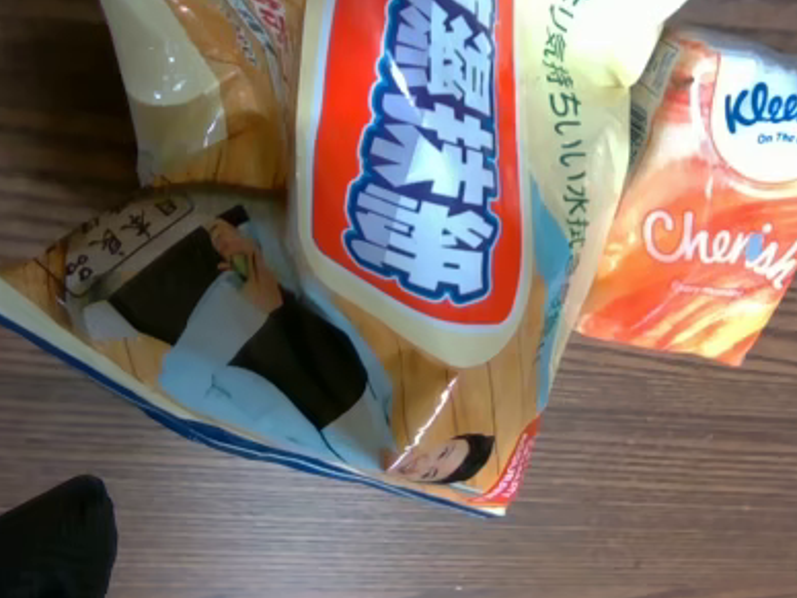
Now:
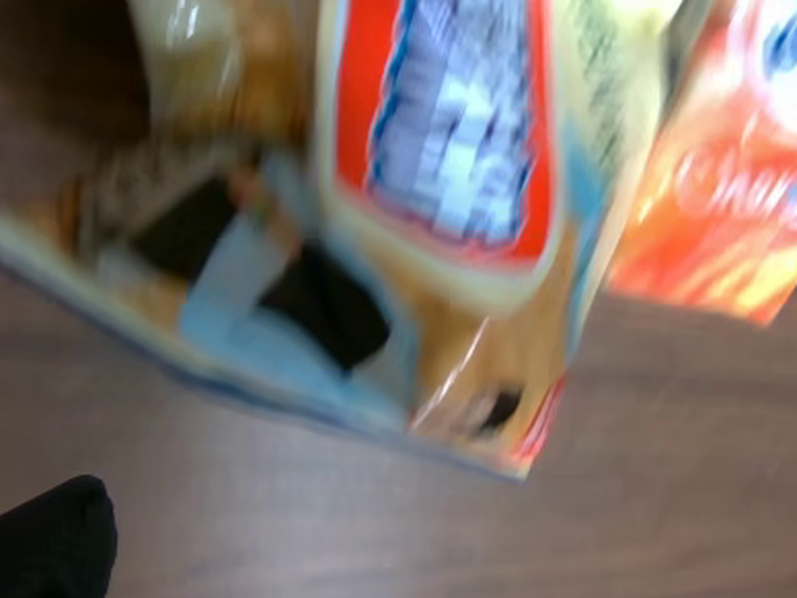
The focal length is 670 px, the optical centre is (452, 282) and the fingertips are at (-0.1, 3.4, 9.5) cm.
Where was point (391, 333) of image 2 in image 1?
[366, 385]
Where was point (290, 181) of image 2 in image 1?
[270, 242]
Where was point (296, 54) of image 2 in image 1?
[280, 114]
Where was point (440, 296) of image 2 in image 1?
[413, 350]
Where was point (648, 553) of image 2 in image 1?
[627, 589]
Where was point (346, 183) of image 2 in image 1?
[323, 245]
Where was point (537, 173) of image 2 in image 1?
[507, 229]
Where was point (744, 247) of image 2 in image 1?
[709, 298]
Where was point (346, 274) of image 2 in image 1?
[324, 330]
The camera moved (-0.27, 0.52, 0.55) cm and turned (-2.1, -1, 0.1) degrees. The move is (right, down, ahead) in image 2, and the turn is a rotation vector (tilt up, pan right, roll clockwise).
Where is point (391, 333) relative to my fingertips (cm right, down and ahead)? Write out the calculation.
Same point in image 1: (366, 385)
Lens distortion: small
Without the rotation = (366, 385) rotated by (2.1, 1, -0.1) degrees = (378, 360)
Parallax in y = 360 - 333 = 27 px
Pixels from centre = 360 - 282 = 78 px
Depth = (focal length * move down - pixels from centre * move ahead) / parallax = (670 * 0.52 - 78 * 0.55) / 27 = (348.4 - 42.9) / 27 = 305.5 / 27 = 11.3 cm
Right of the camera = (x - centre x) * depth / focal length = (391 - 452) * 11.3 / 670 = -1.0 cm
Down from the camera = (y - centre y) * depth / focal length = (333 - 282) * 11.3 / 670 = 0.9 cm
From the fingertips = (right, down, depth) - fingertips = (-1.0, 0.9, 11.3) - (-0.1, 3.4, 9.5) = (-0.9, -2.5, 1.8) cm
Between the fingers? no
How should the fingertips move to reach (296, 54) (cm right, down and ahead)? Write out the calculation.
Same point in image 1: (280, 114)
Lens distortion: small
Without the rotation = (280, 114) rotated by (2.1, 1, -0.1) degrees = (290, 89)
Parallax in y = 89 - 54 = 35 px
Pixels from centre = 89 - 282 = -193 px
Depth = (focal length * move down - pixels from centre * move ahead) / parallax = (670 * 0.52 - (-193) * 0.55) / 35 = (348.4 - (-106.15)) / 35 = 454.55 / 35 = 13.0 cm
Right of the camera = (x - centre x) * depth / focal length = (296 - 452) * 13.0 / 670 = -3.0 cm
Down from the camera = (y - centre y) * depth / focal length = (54 - 282) * 13.0 / 670 = -4.4 cm
From the fingertips = (right, down, depth) - fingertips = (-3.0, -4.4, 13.0) - (-0.1, 3.4, 9.5) = (-2.9, -7.8, 3.5) cm
Between the fingers? no
